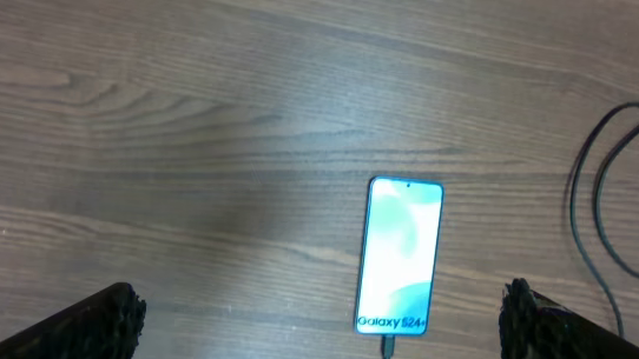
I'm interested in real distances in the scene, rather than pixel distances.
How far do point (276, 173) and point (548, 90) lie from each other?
0.298 m

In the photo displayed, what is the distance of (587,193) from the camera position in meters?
0.411

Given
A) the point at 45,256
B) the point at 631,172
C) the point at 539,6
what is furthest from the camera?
the point at 631,172

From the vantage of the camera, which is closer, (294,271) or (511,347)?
(511,347)

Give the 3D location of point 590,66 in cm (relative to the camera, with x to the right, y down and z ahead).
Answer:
(29.1, -12.1, 39.9)

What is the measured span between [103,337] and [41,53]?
1.136 feet

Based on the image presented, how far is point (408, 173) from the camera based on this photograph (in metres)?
0.384

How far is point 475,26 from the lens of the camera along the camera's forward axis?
37.9 centimetres

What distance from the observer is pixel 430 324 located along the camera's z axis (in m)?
0.402

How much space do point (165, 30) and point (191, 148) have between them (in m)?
0.109

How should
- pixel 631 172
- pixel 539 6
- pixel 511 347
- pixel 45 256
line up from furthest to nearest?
1. pixel 631 172
2. pixel 539 6
3. pixel 45 256
4. pixel 511 347

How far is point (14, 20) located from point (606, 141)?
0.589 metres

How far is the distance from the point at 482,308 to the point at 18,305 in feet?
1.477

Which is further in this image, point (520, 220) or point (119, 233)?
point (520, 220)

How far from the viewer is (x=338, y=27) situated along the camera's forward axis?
1.186ft

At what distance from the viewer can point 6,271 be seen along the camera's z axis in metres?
0.345

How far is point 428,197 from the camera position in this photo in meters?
0.378

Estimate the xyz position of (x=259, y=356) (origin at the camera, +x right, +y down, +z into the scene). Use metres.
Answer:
(-0.058, 0.174, 0.382)

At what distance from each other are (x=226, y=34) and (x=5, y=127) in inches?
8.19

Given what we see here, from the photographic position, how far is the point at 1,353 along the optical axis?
0.063 m

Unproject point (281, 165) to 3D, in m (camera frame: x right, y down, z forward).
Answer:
(-0.036, -0.014, 0.366)

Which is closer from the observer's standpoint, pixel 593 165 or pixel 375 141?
pixel 375 141

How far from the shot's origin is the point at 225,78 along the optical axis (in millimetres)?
353
